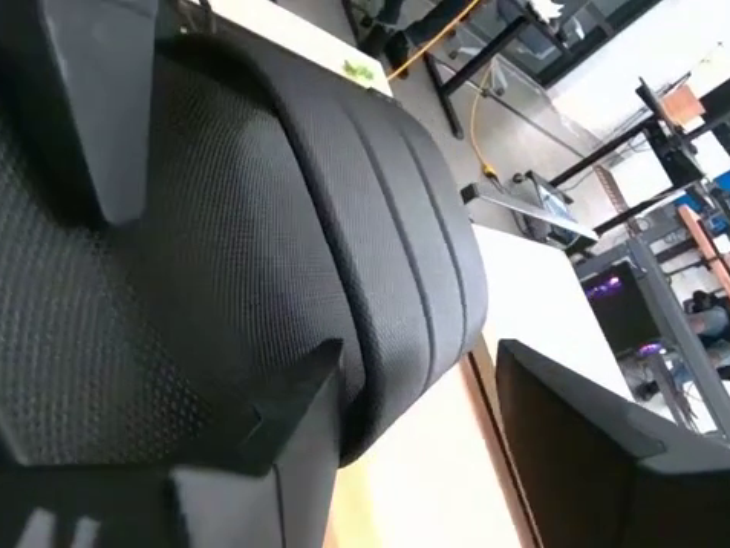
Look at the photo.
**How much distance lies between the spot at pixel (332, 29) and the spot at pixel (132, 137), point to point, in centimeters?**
The distance from the spot at pixel (332, 29) to the spot at pixel (132, 137) is 284.1 cm.

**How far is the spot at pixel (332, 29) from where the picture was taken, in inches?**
The spot at pixel (332, 29) has a depth from the camera of 103.4 in.

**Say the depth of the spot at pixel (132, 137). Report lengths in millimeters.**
From the lens, the spot at pixel (132, 137) is about 90 mm away.

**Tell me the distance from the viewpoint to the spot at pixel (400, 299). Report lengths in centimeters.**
Seen from the camera, the spot at pixel (400, 299) lies at a depth of 11.1 cm.

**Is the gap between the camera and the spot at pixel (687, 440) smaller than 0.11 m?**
yes

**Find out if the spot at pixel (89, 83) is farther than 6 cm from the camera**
yes

